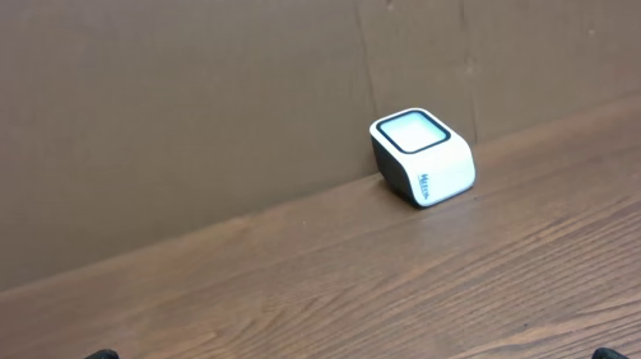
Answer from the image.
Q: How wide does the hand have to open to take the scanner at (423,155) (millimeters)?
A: About 111mm across.
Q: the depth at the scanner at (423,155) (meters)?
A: It's 0.49m away.
